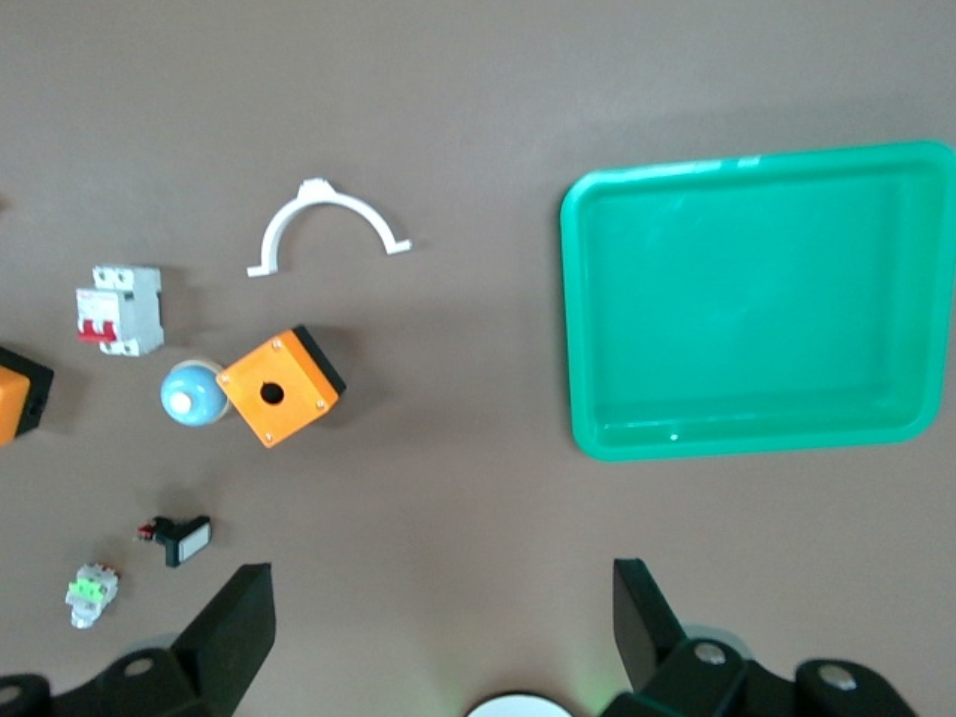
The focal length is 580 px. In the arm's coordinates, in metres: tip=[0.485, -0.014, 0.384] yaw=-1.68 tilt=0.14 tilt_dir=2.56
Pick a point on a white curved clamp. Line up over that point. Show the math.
White curved clamp: pixel (317, 190)
Where the gripper would land: (492, 324)
Gap right in the picture ≈ -0.151 m
Gap up in the picture ≈ 0.122 m
Picture right, in the arm's axes = (cos(yaw), sin(yaw)) = (cos(-1.68), sin(-1.68)) = (-0.109, -0.994)
Picture up, in the arm's axes = (-sin(yaw), cos(yaw)) = (0.994, -0.109)
Move = gap right × picture right + gap up × picture up = -0.151 × (-0.109, -0.994) + 0.122 × (0.994, -0.109) = (0.138, 0.137) m
New position = tip + move = (0.485, -0.014) + (0.138, 0.137) = (0.623, 0.123) m
Distance to move = √(0.138² + 0.137²) = 0.194 m
Lined up before moving (within 0.02 m)? 0.194 ≥ 0.02, so no
